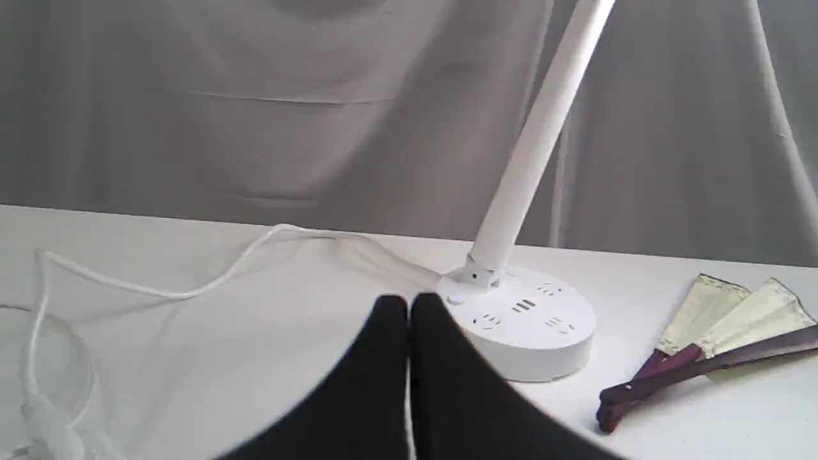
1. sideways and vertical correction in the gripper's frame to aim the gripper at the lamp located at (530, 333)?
right: 0.107 m; down: 0.199 m
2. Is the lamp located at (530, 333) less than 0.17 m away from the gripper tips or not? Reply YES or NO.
NO
